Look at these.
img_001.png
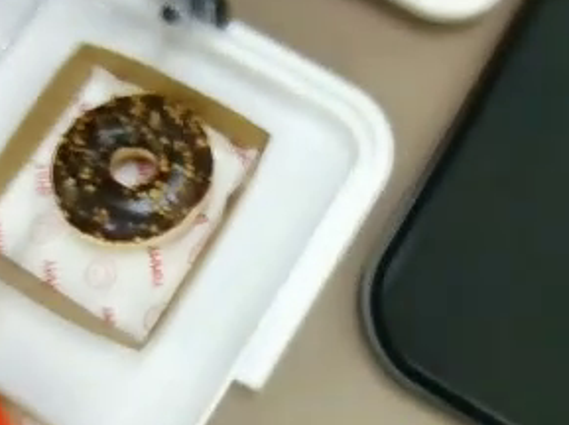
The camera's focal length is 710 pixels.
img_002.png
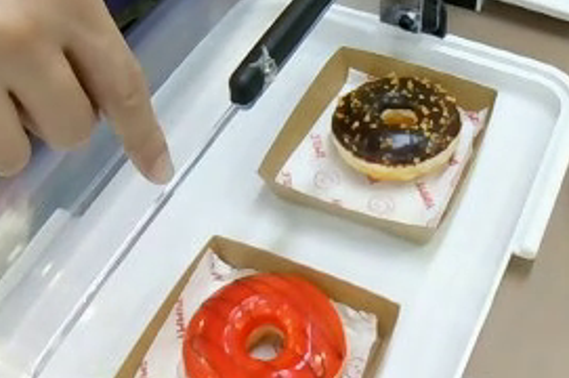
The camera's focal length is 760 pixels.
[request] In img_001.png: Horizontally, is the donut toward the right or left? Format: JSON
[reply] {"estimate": "left"}
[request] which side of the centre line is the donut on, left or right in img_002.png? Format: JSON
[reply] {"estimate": "right"}
